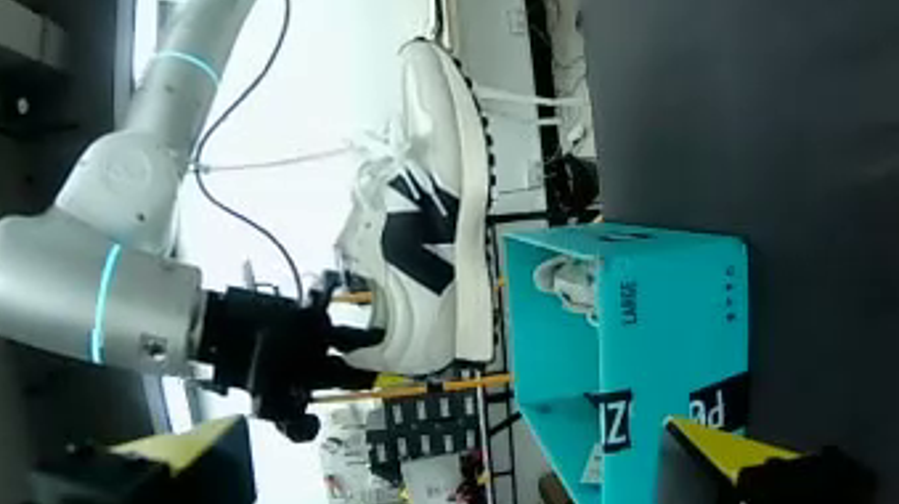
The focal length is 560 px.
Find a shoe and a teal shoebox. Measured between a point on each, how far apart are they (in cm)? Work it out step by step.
Shoe: pixel (415, 237), depth ≈ 44.4 cm
Teal shoebox: pixel (661, 343), depth ≈ 46.0 cm
Gap across the image ≈ 23.3 cm
Depth gap = 46.0 − 44.4 = 1.6 cm
Distance = √(gap across the image² + depth gap²) = √(23.3² + 1.6²) = 23.4 cm
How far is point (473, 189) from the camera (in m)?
0.445
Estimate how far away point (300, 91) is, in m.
3.180
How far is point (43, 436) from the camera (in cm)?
263.2
